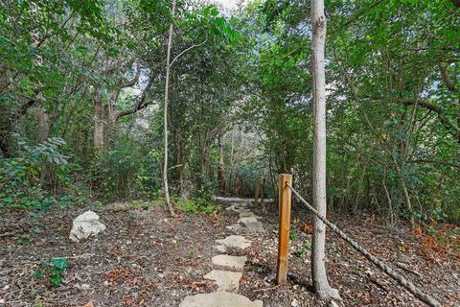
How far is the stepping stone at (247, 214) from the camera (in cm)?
444.9
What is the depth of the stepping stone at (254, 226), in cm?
370.3
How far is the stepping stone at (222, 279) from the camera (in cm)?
211.5
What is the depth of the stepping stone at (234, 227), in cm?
366.4
